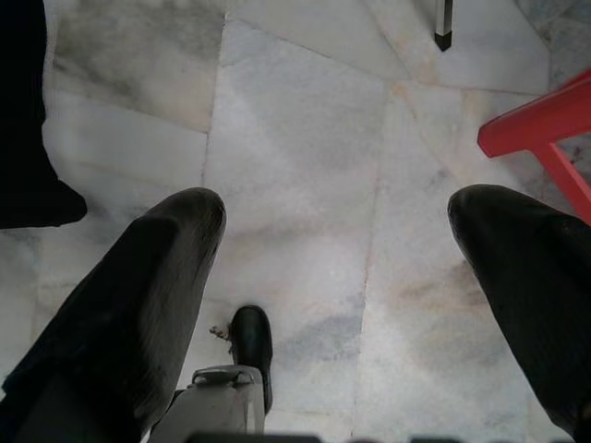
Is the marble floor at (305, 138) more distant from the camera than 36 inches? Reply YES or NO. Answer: NO.
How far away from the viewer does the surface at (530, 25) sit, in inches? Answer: 28.9 inches.
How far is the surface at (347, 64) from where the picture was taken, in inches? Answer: 28.0 inches.
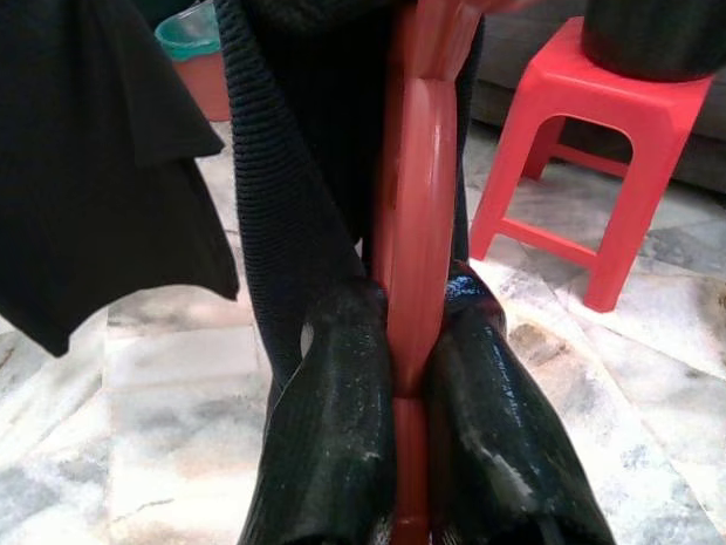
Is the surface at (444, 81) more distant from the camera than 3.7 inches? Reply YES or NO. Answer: NO.
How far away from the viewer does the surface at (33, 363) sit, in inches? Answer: 38.3 inches.
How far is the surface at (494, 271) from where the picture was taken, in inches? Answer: 42.3 inches.
